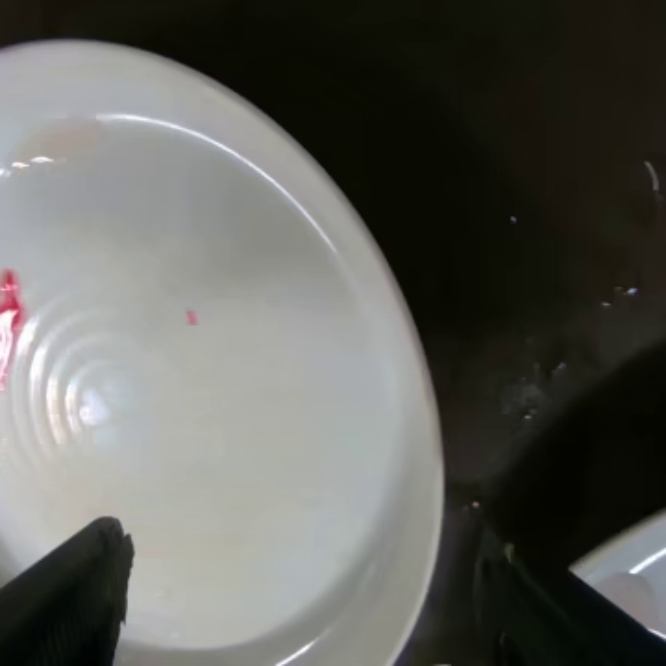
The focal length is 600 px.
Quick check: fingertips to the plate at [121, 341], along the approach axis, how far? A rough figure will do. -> Roughly 8 cm ahead of the tips.
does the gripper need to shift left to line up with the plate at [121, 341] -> Yes
